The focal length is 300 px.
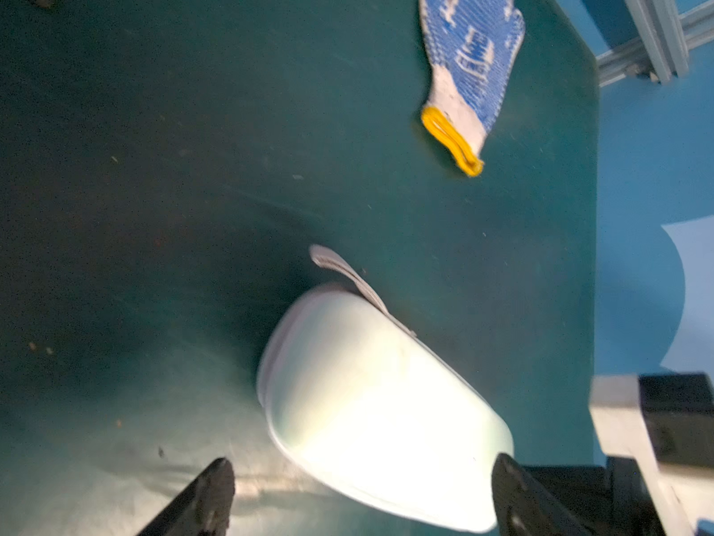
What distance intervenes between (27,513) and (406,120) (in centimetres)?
26.2

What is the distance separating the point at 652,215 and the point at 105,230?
647 millimetres

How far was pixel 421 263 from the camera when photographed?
8.93 inches

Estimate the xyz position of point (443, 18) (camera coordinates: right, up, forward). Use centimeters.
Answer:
(6.4, 17.1, 23.4)

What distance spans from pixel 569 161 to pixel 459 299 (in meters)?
0.294

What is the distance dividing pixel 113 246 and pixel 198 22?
10.0cm

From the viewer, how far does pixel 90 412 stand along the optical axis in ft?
0.372

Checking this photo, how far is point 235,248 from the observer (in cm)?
14.7

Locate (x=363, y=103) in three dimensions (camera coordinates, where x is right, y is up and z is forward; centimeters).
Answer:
(0.4, 9.6, 19.6)

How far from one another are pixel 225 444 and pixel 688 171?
639mm

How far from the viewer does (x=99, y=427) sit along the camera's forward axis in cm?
11.5

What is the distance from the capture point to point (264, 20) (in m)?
0.160

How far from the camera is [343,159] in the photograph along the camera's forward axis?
0.612 feet

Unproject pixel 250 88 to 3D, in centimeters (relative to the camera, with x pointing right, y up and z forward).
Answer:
(-5.2, 8.2, 15.4)

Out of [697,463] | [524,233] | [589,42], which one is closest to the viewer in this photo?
[697,463]

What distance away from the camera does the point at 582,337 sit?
1.482 ft

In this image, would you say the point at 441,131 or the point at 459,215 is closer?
the point at 441,131

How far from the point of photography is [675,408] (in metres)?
0.122

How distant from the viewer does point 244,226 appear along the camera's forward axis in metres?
0.150

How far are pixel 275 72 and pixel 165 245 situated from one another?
9.9cm

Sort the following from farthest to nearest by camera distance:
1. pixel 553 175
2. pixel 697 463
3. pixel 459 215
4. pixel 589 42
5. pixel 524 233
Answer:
pixel 589 42 → pixel 553 175 → pixel 524 233 → pixel 459 215 → pixel 697 463

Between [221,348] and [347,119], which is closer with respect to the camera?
[221,348]

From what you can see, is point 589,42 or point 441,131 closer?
point 441,131
